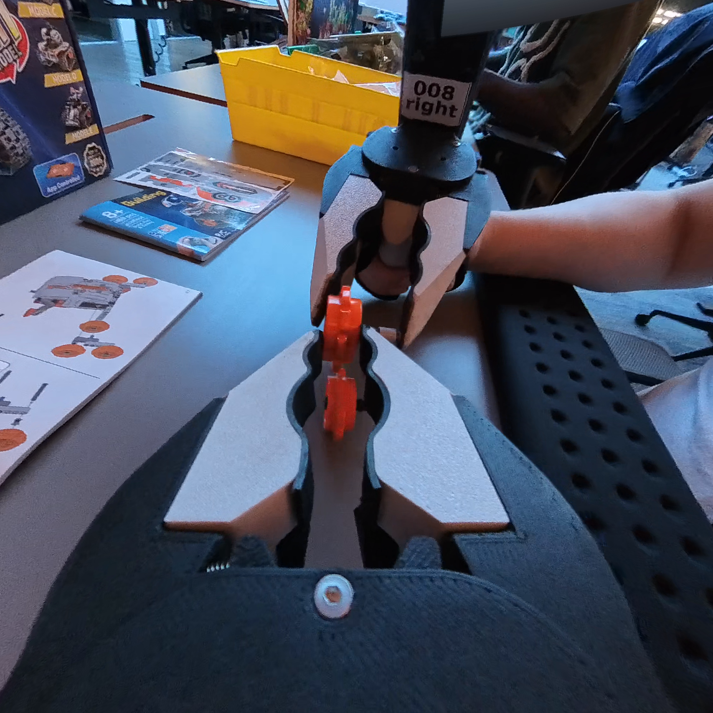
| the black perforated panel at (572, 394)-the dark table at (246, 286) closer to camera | The black perforated panel |
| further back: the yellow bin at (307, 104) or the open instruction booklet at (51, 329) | The yellow bin |
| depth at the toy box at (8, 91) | 25.3 cm |
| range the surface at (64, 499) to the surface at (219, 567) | 14.0 cm |
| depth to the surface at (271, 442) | 8.0 cm |
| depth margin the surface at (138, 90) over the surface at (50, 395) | 45.2 cm |
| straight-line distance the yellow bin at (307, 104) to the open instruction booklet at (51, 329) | 43.7 cm |
